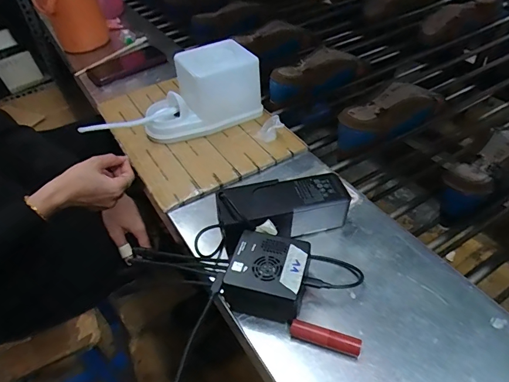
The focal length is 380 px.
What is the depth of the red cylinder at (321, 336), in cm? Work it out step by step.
Opposite edges: (289, 327), (360, 349)
Real span ≈ 7.2 cm
Span in the image = √((360 − 289)² + (349 − 327)²) = 74 px
Distance from the camera = focal length × real span ÷ span in the image = 380 × 7.2 ÷ 74 = 37.0 cm
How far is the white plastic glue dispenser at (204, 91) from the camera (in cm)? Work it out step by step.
Opposite edges: (145, 113), (262, 113)
Real span ≈ 19.0 cm
Span in the image = 262 − 145 = 117 px
Distance from the camera = focal length × real span ÷ span in the image = 380 × 19.0 ÷ 117 = 61.7 cm
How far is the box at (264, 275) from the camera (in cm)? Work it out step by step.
Opposite edges: (273, 235), (257, 317)
Real span ≈ 8.8 cm
Span in the image = √((273 − 257)² + (317 − 235)²) = 84 px
Distance from the camera = focal length × real span ÷ span in the image = 380 × 8.8 ÷ 84 = 39.8 cm
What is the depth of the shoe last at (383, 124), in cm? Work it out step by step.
Opposite edges: (337, 147), (443, 99)
Real span ≈ 20.5 cm
Span in the image = √((443 − 337)² + (147 − 99)²) = 116 px
Distance from the camera = focal length × real span ÷ span in the image = 380 × 20.5 ÷ 116 = 67.2 cm
